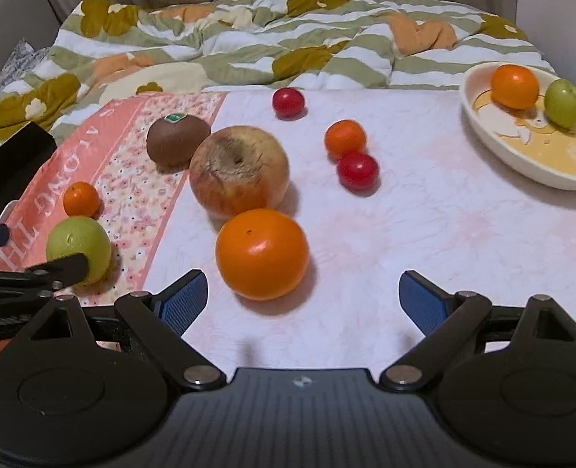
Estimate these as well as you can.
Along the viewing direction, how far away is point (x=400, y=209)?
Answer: 0.254 meters
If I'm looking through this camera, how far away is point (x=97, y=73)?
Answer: 0.798 meters
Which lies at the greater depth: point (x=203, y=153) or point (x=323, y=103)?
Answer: point (x=323, y=103)
